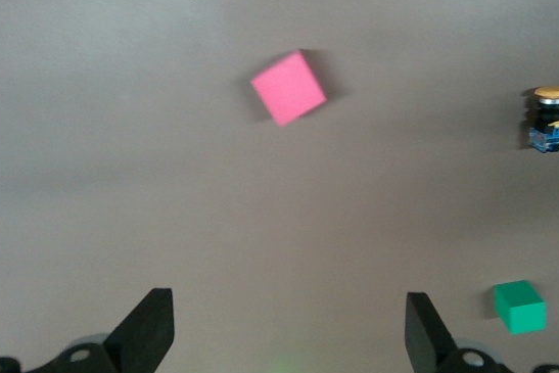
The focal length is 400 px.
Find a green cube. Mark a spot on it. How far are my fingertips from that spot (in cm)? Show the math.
Where the fingertips would meet: at (290, 313), depth ≈ 16.4 cm
Green cube: at (519, 305), depth ≈ 55.1 cm
Forward = object depth - fingertip depth = 55.1 - 16.4 = 38.7 cm
Right of the fingertips ≈ 29.7 cm
Down from the fingertips ≈ 13.6 cm
Straight-line distance = √(forward² + right² + down²) = √(38.7² + 29.7² + 13.6²) = 50.6 cm
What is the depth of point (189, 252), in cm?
56.6
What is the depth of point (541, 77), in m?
0.49
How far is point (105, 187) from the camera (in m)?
0.53
